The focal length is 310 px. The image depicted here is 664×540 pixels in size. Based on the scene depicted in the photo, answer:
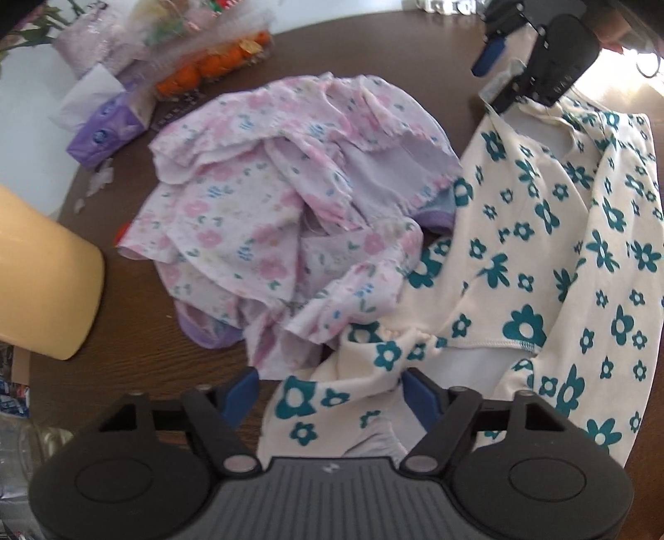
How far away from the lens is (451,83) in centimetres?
25.6

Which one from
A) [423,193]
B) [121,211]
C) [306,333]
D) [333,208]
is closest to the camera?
[306,333]

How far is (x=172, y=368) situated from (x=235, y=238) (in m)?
0.114

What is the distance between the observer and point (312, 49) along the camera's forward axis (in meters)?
0.331

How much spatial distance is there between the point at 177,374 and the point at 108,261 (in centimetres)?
17.1

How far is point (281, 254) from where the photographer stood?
0.614 feet

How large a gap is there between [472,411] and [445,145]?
0.592ft

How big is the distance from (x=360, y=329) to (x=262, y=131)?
143 mm

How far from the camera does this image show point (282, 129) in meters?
0.175

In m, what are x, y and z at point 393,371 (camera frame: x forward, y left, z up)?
(0.146, -0.030, -0.035)

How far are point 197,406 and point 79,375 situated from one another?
10.73 inches

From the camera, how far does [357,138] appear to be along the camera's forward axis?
18.6cm

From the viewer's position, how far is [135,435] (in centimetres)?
6.0

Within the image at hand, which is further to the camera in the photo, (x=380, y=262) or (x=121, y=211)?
(x=121, y=211)

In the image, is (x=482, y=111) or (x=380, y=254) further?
(x=482, y=111)

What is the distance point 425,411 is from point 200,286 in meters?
0.157

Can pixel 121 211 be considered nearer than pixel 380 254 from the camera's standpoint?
No

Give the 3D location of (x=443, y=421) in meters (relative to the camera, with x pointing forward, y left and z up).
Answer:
(0.074, -0.030, -0.033)

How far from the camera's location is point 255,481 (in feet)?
0.173

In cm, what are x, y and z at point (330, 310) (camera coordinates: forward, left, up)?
(14.5, 0.0, -0.5)

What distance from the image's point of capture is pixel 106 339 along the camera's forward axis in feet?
0.779

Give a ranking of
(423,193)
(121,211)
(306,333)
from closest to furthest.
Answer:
(306,333)
(423,193)
(121,211)

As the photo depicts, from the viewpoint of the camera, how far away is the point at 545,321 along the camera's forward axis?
162 mm
